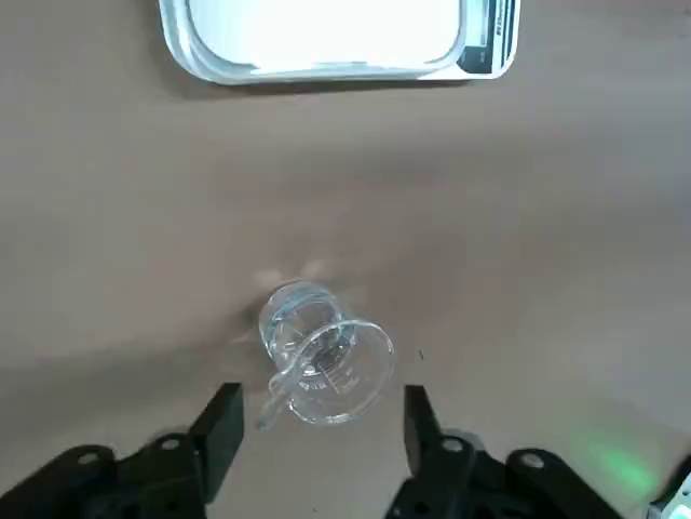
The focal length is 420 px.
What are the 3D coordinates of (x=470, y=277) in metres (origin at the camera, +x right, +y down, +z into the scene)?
(0.094, 0.009, 0.321)

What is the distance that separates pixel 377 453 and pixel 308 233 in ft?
0.626

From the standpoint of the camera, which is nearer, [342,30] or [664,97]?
[342,30]

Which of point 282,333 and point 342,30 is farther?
point 282,333

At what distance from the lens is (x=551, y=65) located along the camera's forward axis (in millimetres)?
298

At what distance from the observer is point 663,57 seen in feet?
1.122

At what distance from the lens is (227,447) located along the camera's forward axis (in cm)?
12.9

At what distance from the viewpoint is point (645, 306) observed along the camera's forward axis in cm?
43.1

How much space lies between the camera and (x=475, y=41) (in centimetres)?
24.4

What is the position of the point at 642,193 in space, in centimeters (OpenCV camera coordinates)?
(27.0, -6.6, 37.9)

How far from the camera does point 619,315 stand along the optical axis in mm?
415

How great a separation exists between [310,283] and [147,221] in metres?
0.101

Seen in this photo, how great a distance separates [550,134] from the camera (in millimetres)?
315

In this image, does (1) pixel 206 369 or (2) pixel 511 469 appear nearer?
(2) pixel 511 469

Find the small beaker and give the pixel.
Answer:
[321, 361]

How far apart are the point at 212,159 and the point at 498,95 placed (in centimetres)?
19.7

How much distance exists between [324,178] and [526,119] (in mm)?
161

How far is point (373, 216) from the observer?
0.272 metres
